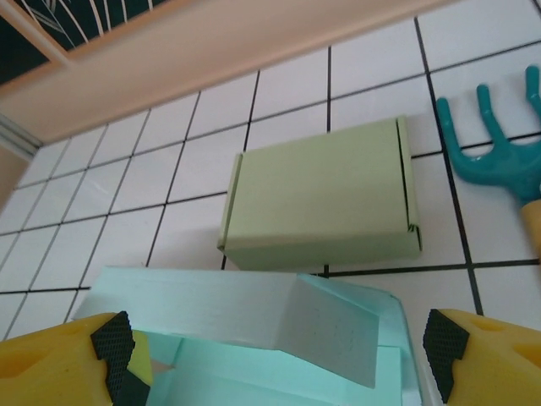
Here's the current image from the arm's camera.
The real-world width of the closed light green box at pixel (x=321, y=203) is close to 15 cm.
In this image, the depth of the small teal rake at pixel (x=499, y=139) is roughly 25 cm.
